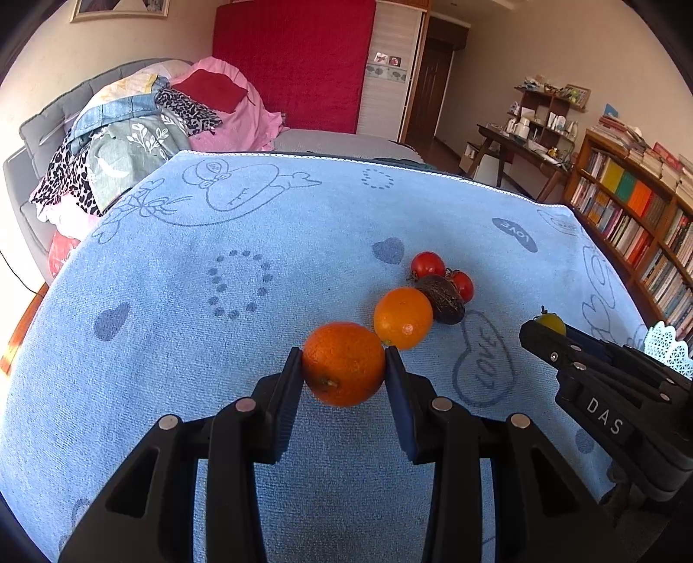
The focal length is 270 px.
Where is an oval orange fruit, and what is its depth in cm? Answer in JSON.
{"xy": [342, 354], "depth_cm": 10.5}
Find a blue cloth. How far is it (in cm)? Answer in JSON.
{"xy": [215, 266], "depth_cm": 19.0}
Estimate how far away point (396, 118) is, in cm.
276.1
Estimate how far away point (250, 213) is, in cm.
24.0
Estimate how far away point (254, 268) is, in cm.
19.5
